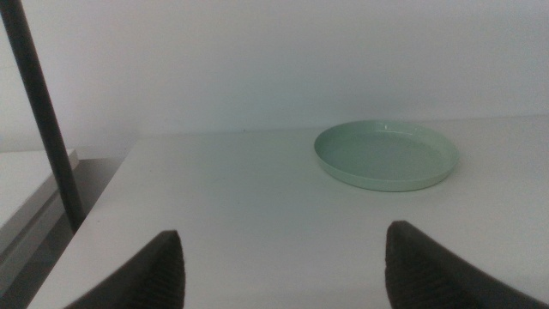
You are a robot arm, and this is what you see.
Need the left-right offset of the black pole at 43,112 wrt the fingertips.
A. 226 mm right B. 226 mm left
B
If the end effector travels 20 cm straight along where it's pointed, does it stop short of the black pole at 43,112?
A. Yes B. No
A
